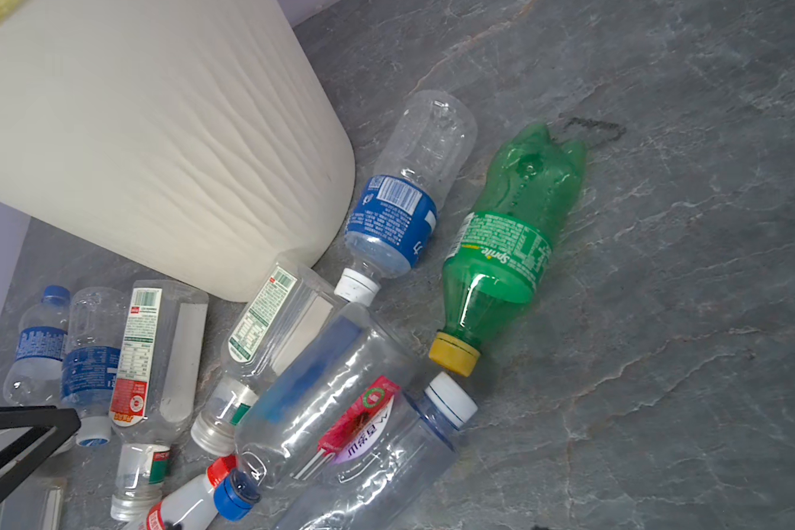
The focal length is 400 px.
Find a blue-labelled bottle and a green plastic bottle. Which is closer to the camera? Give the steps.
Blue-labelled bottle: pixel (389, 229), depth ≈ 28.8 cm
Green plastic bottle: pixel (511, 229), depth ≈ 24.3 cm
Comparison: 24.3 < 28.8
Closer: green plastic bottle
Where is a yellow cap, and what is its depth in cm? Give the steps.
Location: (452, 353)
Endpoints: (433, 344), (475, 365)
Span in pixels = √((475 − 433)² + (365 − 344)²) = 47 px
Actual span ≈ 2.9 cm
Depth = focal length × actual span ÷ span in pixels = 400 × 2.9 ÷ 47 = 24.7 cm
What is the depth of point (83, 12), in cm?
17.7
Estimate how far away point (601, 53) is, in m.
0.317
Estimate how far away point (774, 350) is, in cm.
21.9
